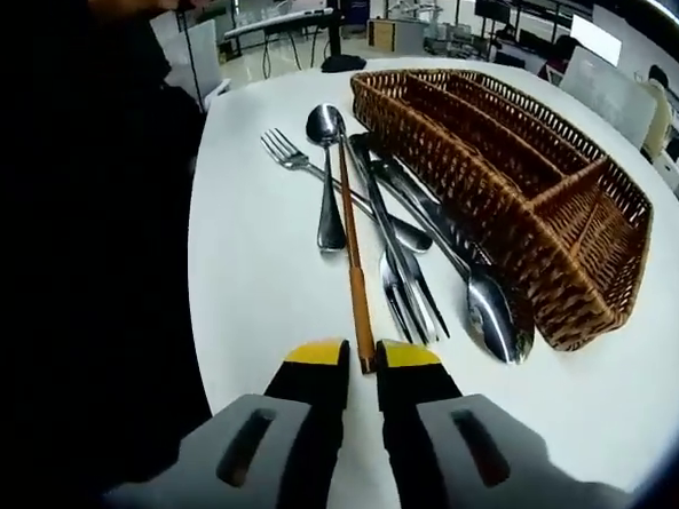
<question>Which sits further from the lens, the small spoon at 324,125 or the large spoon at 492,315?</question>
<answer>the small spoon</answer>
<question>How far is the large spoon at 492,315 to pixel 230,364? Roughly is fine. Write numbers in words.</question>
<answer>sixteen centimetres</answer>
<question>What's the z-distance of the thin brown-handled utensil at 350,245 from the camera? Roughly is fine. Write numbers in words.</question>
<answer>sixteen centimetres</answer>
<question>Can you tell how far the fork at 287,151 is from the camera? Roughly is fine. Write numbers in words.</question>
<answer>twenty-three centimetres</answer>
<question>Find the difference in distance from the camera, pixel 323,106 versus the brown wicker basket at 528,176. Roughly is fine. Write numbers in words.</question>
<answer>eight centimetres</answer>
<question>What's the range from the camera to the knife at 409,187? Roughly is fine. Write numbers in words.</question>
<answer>nineteen centimetres</answer>
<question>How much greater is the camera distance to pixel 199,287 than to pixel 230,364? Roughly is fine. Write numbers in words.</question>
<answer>three centimetres</answer>
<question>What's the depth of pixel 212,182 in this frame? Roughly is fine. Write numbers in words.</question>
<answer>twenty-two centimetres</answer>
